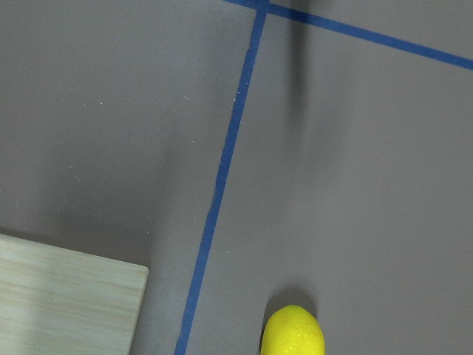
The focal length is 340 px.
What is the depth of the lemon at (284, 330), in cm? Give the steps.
True size ≈ 4.9 cm
Edges: (264, 330), (321, 330)
Apparent size = 321 − 264 = 57 px
Depth = focal length × true size / apparent size = 340 × 4.9 / 57 = 29.2 cm
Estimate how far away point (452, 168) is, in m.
0.340
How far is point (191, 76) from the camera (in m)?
0.322
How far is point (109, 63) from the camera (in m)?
0.316
